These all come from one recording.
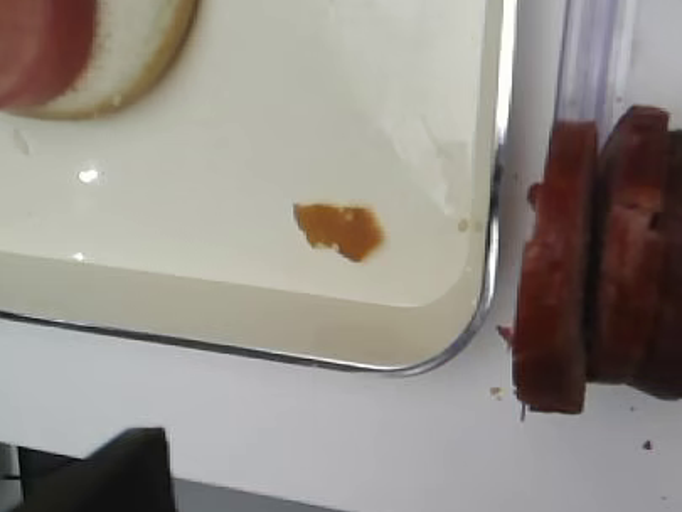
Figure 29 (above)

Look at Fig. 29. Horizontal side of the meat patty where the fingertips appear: left
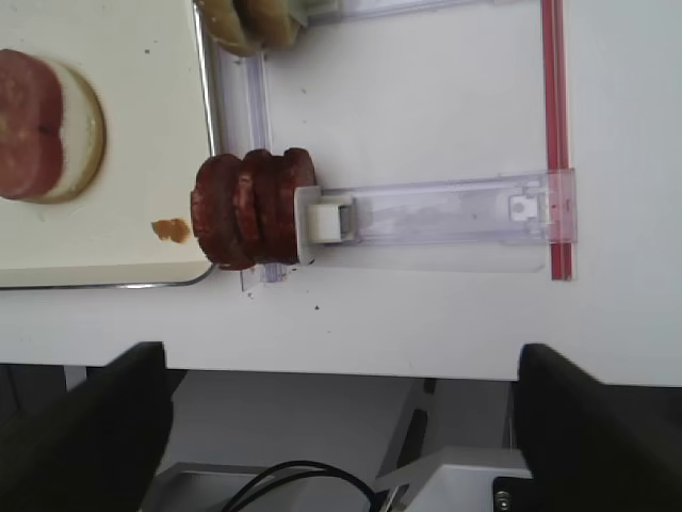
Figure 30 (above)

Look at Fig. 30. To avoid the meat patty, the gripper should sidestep right.
